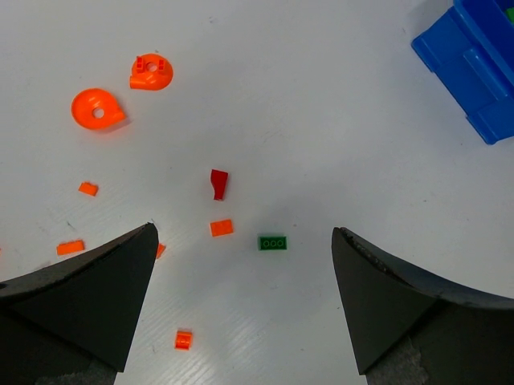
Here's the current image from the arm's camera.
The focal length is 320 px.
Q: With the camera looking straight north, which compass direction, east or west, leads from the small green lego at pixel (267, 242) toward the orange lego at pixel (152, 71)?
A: West
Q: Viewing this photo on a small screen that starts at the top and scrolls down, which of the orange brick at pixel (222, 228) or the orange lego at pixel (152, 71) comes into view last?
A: The orange brick
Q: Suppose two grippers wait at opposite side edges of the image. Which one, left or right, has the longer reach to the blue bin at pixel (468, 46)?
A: Left
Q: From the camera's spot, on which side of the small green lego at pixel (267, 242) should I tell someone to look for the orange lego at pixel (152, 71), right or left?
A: Left
